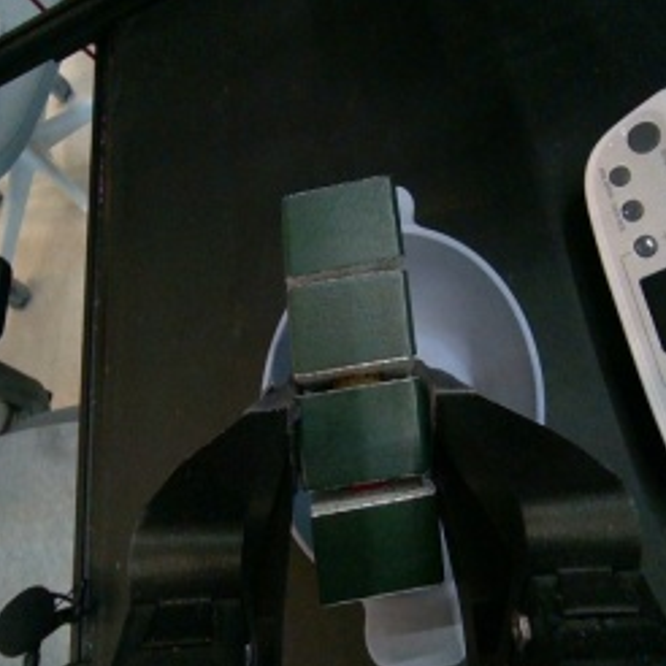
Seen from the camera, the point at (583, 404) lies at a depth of 206 millimeters.
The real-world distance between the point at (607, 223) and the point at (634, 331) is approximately 42 millimeters.
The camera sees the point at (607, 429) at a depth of 200 millimeters.
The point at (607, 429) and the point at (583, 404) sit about 13 millimeters from each other.
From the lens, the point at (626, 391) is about 202 millimeters away.
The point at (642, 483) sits 190 millimeters from the camera.
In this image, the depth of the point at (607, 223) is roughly 205 millimeters.
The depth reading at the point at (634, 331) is 191 millimeters.
